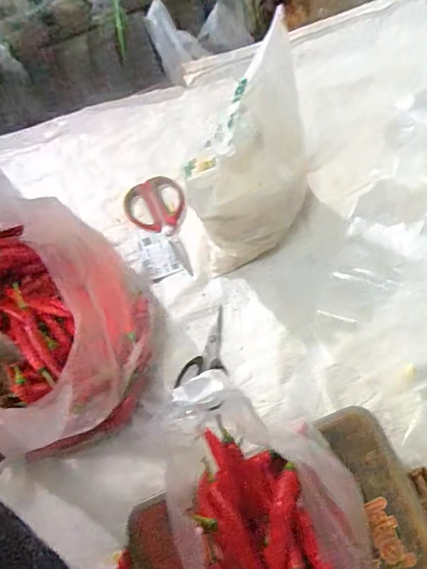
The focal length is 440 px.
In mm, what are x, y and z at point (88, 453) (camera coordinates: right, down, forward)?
(-181, 253, 651)

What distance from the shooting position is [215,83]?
0.904 m

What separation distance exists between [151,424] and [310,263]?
0.356m

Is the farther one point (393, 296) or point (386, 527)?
point (393, 296)

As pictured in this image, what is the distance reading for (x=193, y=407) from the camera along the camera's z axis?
0.330 metres

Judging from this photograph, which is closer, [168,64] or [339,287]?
[339,287]

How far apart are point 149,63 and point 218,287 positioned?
2.244 ft

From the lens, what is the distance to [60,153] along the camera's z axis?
0.890 metres

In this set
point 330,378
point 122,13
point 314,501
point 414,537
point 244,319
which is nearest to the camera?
point 314,501

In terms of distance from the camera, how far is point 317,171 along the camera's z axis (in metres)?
0.802

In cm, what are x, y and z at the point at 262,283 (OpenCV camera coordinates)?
(8.3, 0.6, 72.7)

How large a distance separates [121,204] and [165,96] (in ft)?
0.735

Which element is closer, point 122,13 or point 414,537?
point 414,537

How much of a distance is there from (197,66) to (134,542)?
79.9 cm

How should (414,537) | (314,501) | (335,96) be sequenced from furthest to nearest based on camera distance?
(335,96)
(414,537)
(314,501)

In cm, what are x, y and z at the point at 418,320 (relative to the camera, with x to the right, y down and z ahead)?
(32.2, 5.8, 65.6)

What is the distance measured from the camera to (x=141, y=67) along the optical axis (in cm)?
117.9

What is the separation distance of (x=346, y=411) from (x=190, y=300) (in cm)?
31.4

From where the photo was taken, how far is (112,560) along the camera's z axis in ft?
1.872

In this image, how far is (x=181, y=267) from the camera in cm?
75.6

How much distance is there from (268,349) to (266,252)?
6.43 inches

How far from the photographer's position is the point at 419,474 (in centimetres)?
50.1

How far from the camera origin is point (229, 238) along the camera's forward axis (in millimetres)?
682
